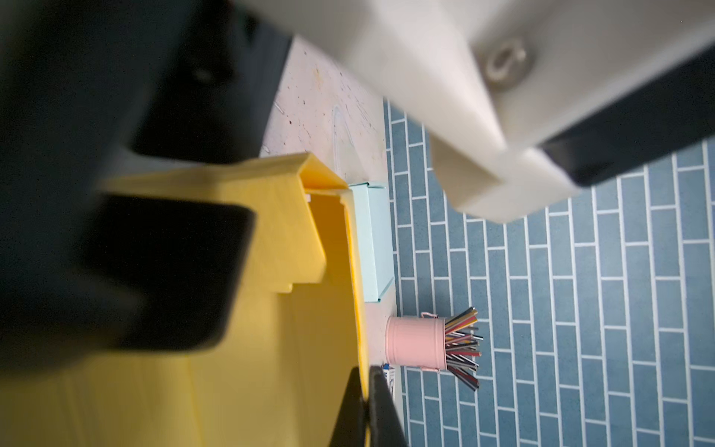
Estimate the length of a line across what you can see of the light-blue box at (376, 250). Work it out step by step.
Actual span ≈ 15.2 cm
Edge pixels: (368, 182), (382, 296)
Apparent span = √((382 - 368)² + (296 - 182)²) = 115 px
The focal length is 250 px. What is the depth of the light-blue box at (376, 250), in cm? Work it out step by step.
Distance from the camera = focal length · actual span / apparent span = 250 · 15.2 / 115 = 33.0 cm
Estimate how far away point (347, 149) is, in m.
0.38
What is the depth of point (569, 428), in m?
0.54
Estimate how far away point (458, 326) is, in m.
0.49
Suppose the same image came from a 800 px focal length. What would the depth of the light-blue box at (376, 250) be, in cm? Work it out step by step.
Distance from the camera = focal length · actual span / apparent span = 800 · 15.2 / 115 = 105.7 cm
